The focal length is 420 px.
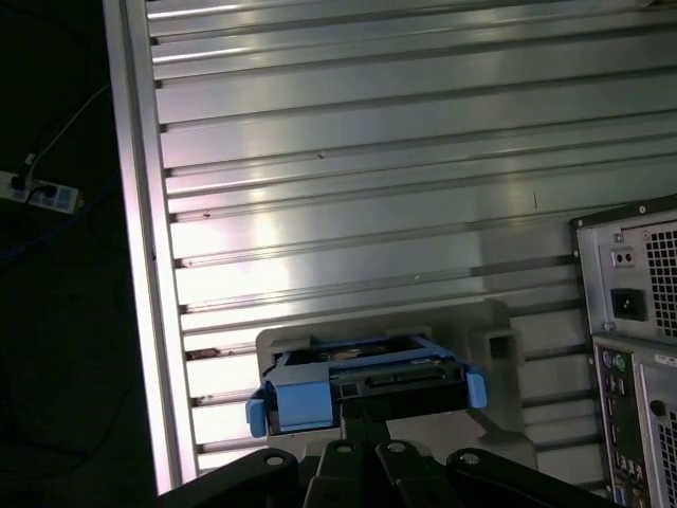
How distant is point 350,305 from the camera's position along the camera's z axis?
0.362 metres

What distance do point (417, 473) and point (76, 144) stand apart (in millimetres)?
1370

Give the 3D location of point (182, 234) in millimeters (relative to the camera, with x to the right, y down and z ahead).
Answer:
(-133, -22, 362)

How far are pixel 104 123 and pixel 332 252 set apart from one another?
1114 millimetres

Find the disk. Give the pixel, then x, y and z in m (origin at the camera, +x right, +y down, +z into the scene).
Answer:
(365, 365), at (0.016, 0.059, 0.235)

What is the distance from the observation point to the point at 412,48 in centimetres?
37.1

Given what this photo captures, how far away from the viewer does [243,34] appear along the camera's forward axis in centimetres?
36.9

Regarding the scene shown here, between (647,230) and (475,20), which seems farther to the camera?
(475,20)

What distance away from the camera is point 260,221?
0.364 meters

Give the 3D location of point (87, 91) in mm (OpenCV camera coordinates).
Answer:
(-711, -481, 1182)

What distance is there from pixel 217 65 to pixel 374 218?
19.4 centimetres

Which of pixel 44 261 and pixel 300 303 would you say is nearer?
pixel 300 303

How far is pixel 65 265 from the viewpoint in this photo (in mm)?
1154

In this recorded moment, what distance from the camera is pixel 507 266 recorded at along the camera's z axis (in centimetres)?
36.5

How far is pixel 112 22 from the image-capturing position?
0.366 m

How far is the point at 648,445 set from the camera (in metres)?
0.300

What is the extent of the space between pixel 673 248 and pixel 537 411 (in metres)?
0.170

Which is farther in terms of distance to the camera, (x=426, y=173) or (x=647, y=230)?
(x=426, y=173)
